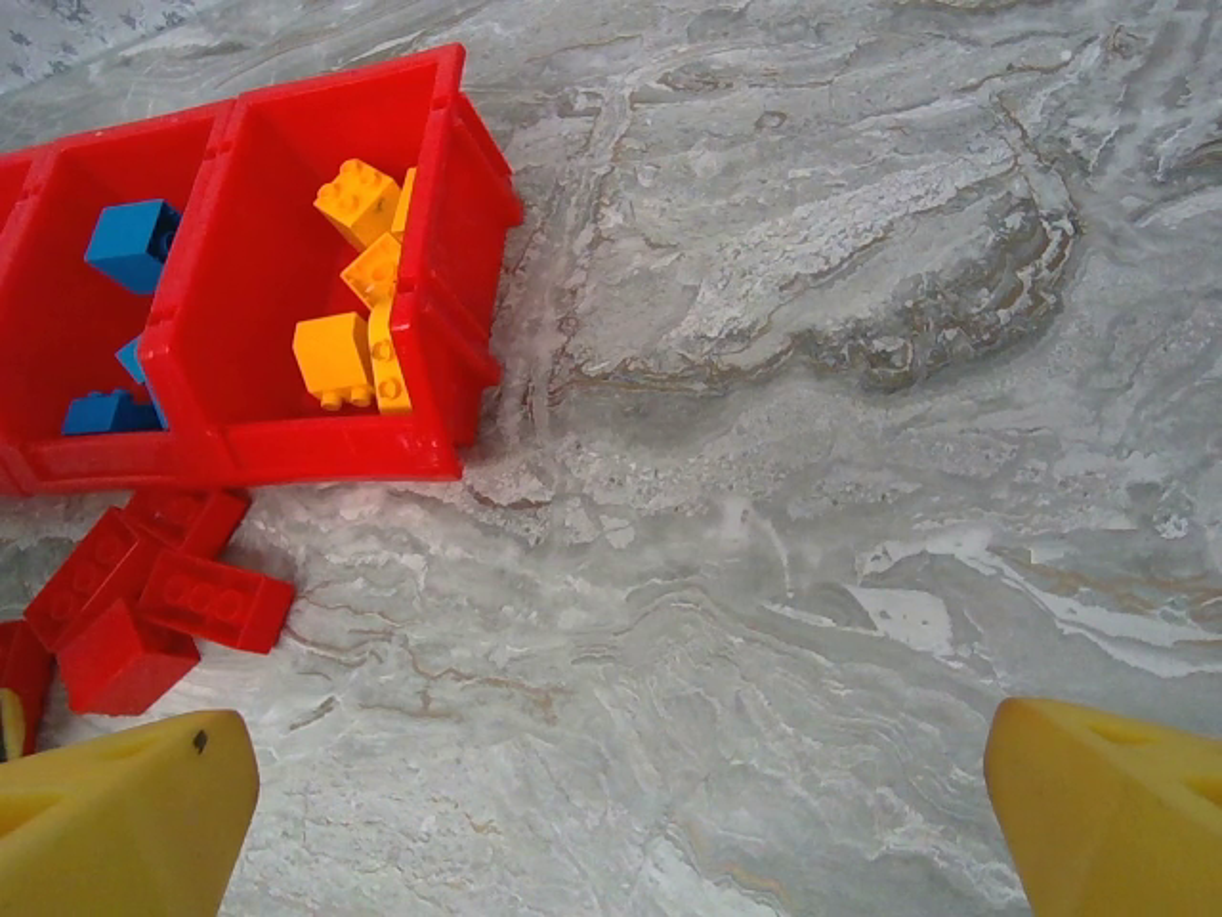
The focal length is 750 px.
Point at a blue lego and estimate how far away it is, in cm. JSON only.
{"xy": [134, 234], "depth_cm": 35.7}
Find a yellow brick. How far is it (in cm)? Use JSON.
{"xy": [358, 201], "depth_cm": 35.3}
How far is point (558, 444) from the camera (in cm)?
32.0
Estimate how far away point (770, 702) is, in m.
0.26
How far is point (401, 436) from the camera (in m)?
0.29
